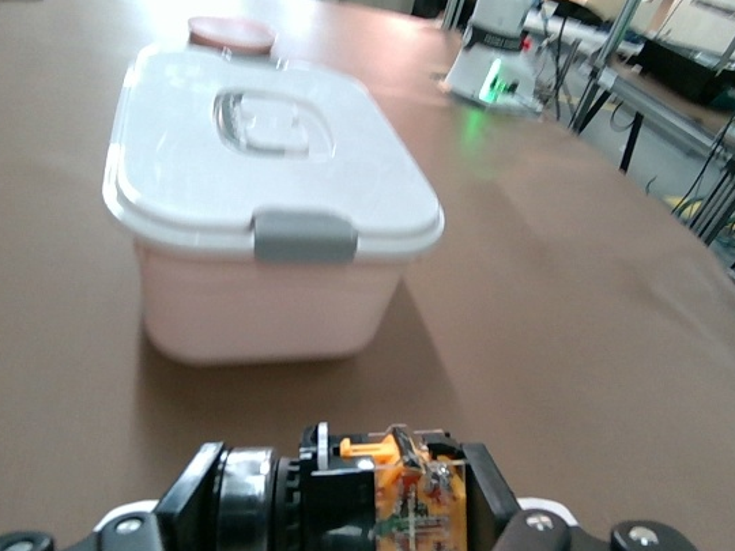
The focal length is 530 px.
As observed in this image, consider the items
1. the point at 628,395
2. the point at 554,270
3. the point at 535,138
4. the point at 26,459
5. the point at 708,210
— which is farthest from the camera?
the point at 708,210

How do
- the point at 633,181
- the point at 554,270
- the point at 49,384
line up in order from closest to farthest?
the point at 49,384 < the point at 554,270 < the point at 633,181

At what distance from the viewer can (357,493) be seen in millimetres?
124

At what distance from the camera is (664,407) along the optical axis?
0.510 m

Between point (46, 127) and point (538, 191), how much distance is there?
70.7 centimetres

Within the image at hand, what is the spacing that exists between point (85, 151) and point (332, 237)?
0.454 metres

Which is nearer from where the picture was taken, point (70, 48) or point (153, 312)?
point (153, 312)

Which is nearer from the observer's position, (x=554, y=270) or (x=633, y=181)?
(x=554, y=270)

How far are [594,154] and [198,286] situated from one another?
0.951 meters

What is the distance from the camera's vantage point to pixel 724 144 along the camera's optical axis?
150.7 cm

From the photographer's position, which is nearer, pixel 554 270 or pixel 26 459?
pixel 26 459

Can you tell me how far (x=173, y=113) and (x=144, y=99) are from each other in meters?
0.029

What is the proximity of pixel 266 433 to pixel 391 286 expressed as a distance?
0.143m

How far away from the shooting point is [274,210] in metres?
0.340

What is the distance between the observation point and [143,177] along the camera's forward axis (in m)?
0.336

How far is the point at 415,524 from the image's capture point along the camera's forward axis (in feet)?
0.394

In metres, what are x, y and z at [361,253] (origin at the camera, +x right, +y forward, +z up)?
(-0.004, 0.347, 0.014)

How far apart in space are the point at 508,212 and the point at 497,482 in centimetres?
68.0

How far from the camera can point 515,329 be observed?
0.553 metres

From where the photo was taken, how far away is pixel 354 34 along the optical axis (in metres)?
1.373

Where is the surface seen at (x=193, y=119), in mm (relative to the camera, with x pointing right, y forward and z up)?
(-137, 416, 124)

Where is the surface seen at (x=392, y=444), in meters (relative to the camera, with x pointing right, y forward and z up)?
(0.007, 0.138, -0.044)

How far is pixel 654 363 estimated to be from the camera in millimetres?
561
